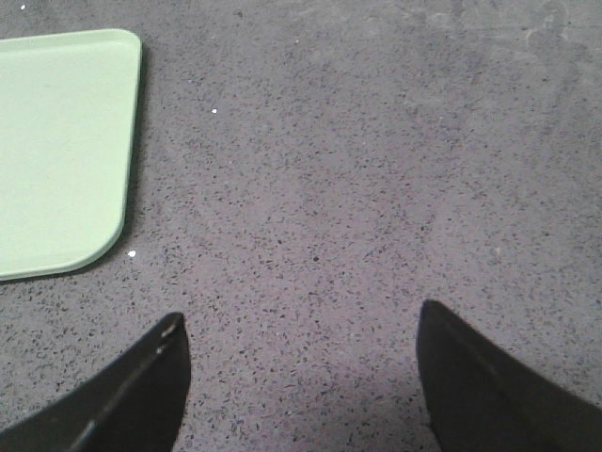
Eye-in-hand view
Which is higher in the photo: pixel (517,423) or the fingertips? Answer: the fingertips
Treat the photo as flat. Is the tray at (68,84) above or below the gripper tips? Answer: above
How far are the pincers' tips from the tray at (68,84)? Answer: 15.0 in
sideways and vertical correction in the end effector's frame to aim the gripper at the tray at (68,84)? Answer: left by 8.1 in; up by 1.4 in
